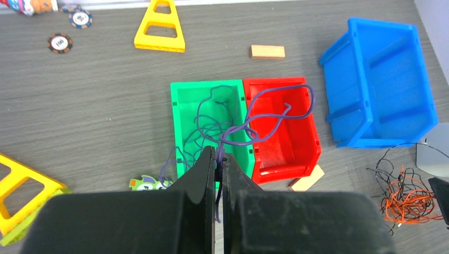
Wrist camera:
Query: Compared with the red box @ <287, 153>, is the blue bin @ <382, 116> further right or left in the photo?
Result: right
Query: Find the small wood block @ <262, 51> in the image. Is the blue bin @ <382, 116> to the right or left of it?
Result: right
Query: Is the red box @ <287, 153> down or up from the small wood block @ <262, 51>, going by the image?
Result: down
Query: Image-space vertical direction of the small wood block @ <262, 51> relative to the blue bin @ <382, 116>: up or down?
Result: up
